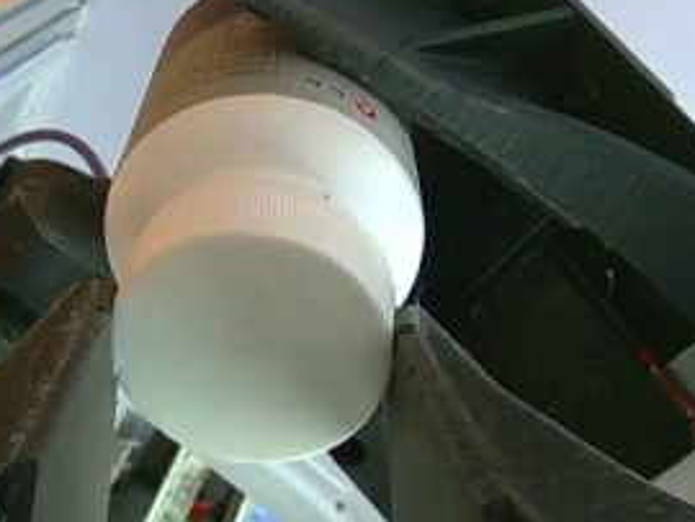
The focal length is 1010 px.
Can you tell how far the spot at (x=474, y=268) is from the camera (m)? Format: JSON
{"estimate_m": 0.217}
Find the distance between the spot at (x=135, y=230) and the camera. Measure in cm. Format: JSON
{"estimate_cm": 14.6}
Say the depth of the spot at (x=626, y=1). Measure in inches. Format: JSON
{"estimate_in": 26.4}
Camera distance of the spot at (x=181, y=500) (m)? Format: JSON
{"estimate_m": 4.885}
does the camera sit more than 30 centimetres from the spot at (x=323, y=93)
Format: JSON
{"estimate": false}
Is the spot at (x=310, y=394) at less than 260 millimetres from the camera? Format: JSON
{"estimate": true}
